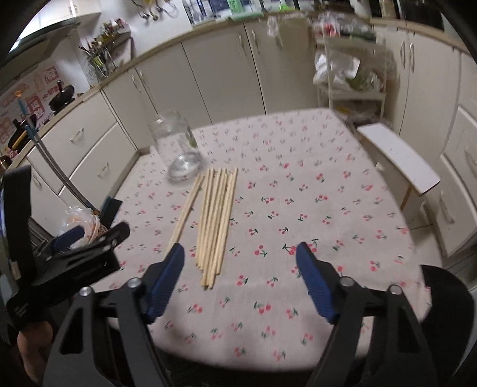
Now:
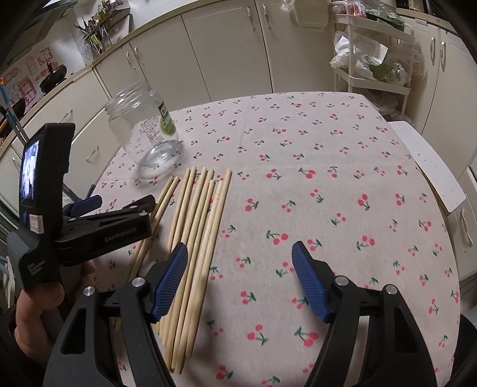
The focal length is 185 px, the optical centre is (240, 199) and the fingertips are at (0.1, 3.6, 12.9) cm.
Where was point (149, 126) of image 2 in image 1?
[178, 142]
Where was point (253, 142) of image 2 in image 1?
[251, 151]
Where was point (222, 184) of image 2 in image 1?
[233, 177]
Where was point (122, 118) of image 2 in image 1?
[161, 135]
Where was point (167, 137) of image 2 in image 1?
[190, 149]
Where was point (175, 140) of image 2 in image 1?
[195, 152]
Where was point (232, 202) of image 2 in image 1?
[240, 189]
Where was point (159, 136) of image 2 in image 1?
[185, 149]
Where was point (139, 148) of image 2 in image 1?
[171, 157]
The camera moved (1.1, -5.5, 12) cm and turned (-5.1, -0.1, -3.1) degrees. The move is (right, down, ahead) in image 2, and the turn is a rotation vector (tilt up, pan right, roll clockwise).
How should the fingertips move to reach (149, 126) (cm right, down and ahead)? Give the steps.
Same point in image 1: (178, 142)
Lens distortion: too large to triangulate
Depth by eye ≈ 20.3 cm
Right of the camera ≈ -11.7 cm
Down from the camera ≈ -9.5 cm
Offset = (right, down, depth) - fingertips = (-11.7, -9.5, 20.3) - (0.1, 3.6, 12.9) = (-11.8, -13.1, 7.4) cm
If I closed now, would that point be between the fingertips? no
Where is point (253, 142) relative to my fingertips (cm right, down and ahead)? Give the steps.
Same point in image 1: (251, 151)
Lens distortion: small
With the camera's turn undone = (251, 151) rotated by (5.1, 0.1, 3.1) degrees = (255, 134)
Shift in y = 134 - 142 = -8 px, too small to triangulate
Depth by eye ≈ 24.2 cm
Right of the camera ≈ 1.9 cm
Down from the camera ≈ -7.8 cm
Offset = (right, down, depth) - fingertips = (1.9, -7.8, 24.2) - (0.1, 3.6, 12.9) = (1.8, -11.4, 11.3) cm
If I closed now, would that point be between the fingertips? no
